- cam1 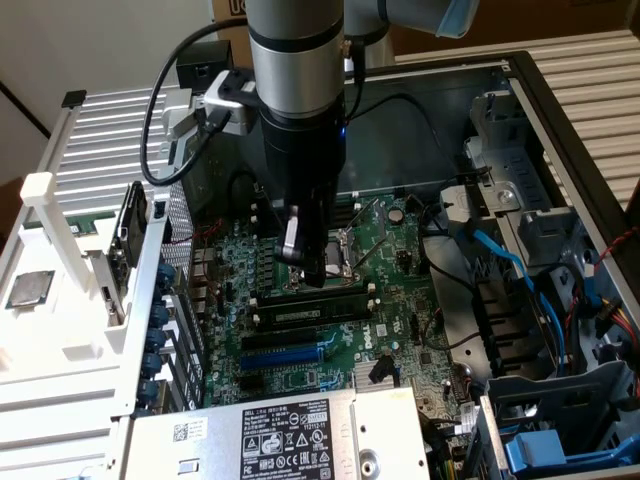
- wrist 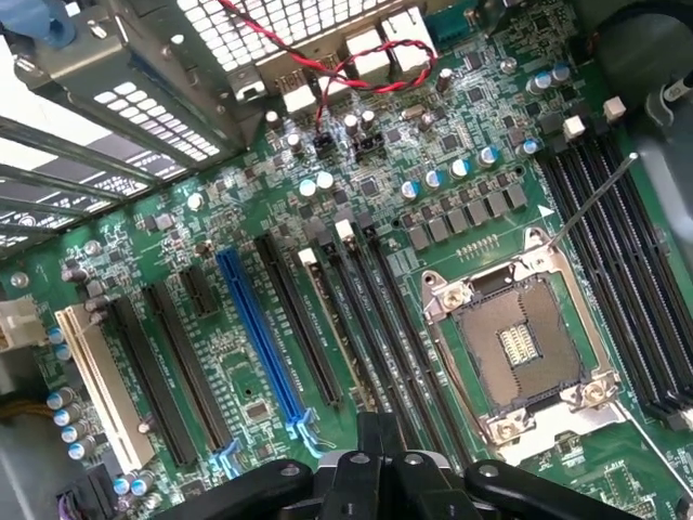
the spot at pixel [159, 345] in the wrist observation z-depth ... 0.22 metres
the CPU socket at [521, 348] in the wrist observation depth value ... 0.21 metres
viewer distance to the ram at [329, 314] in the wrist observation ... 0.21 metres
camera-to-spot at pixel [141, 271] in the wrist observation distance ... 0.22 metres
